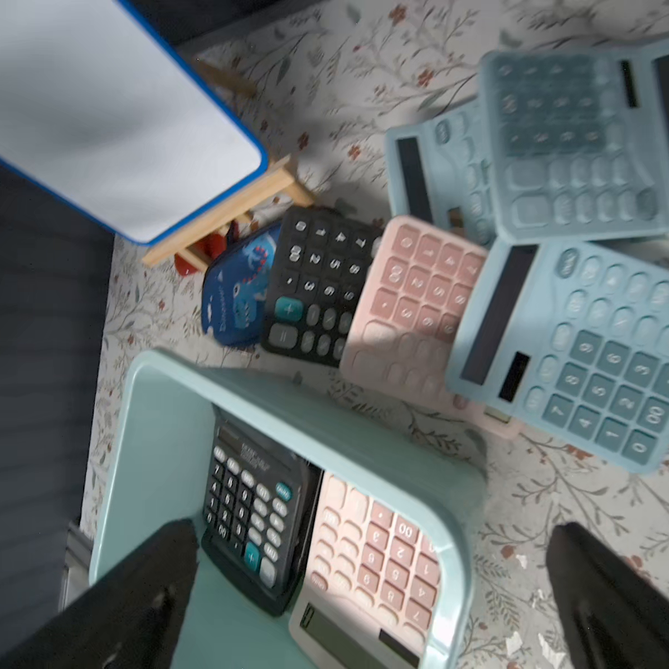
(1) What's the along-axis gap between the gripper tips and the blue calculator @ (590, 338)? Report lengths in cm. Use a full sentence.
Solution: Depth-wise, along the approach, the blue calculator @ (590, 338) lies in front of the fingers by 15.7 cm.
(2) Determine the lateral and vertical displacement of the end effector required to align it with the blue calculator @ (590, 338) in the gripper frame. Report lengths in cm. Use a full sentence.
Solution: In the gripper's frame, pointing the fingers straight at the blue calculator @ (590, 338) calls for a shift of 14.0 cm to the right and 2.8 cm down.
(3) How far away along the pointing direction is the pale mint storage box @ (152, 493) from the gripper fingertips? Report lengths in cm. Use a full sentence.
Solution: To be level with the pale mint storage box @ (152, 493), the gripper must still advance 17.5 cm.
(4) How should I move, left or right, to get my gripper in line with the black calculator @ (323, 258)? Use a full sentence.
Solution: Compared with the jaws, the black calculator @ (323, 258) is off to the left.
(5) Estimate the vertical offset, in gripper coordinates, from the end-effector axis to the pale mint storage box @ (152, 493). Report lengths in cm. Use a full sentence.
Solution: The gripper's vertical error to the pale mint storage box @ (152, 493), expressed in its own frame, is 18.6 cm down.
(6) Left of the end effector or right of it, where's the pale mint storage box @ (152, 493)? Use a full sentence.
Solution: To grasp the pale mint storage box @ (152, 493), the jaws have to slide left.
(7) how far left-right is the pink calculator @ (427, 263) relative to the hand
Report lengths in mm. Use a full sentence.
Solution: Compared with the fingertips, the pink calculator @ (427, 263) sits off to the side by 34 mm to the right.
